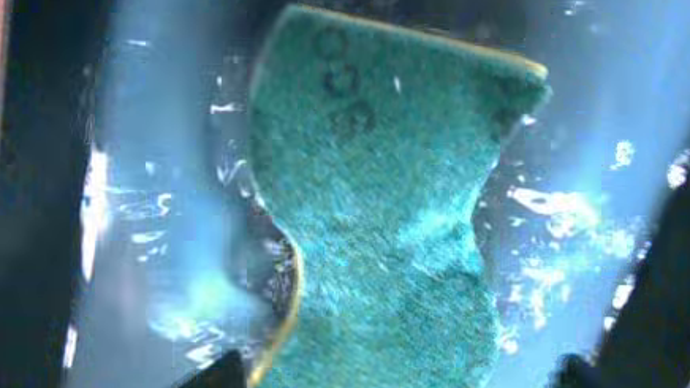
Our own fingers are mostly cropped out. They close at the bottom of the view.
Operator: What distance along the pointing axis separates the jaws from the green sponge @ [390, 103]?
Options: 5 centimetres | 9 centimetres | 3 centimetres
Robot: 5 centimetres
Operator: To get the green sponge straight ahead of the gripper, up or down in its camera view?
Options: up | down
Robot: up
